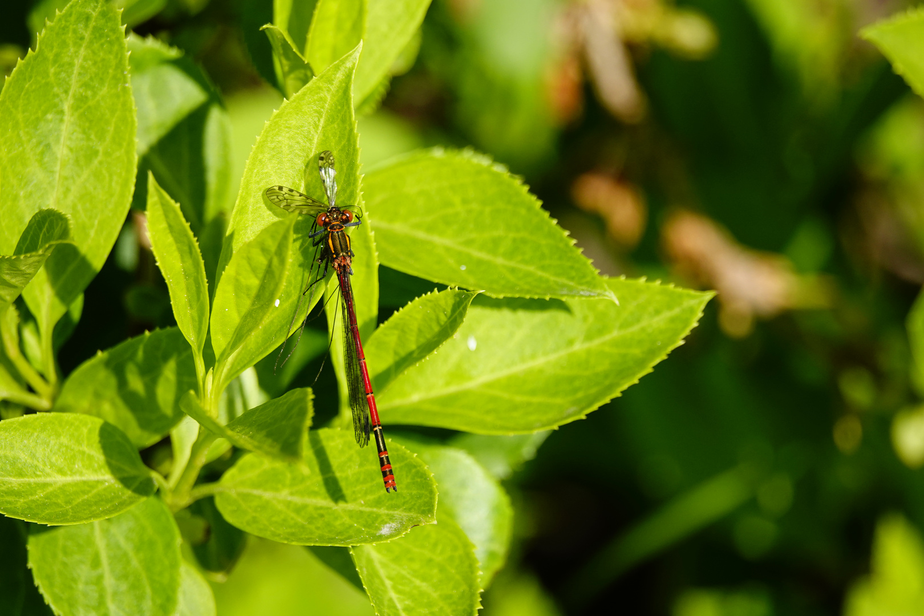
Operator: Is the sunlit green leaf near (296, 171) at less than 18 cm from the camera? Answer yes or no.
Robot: yes
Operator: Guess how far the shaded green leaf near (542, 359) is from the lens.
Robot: about 14.7 cm
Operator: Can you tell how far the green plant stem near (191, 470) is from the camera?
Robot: about 13.5 cm
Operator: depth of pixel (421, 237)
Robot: about 14.7 cm
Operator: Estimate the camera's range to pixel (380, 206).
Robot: about 15.1 cm
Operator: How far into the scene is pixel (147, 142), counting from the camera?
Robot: about 15.5 cm
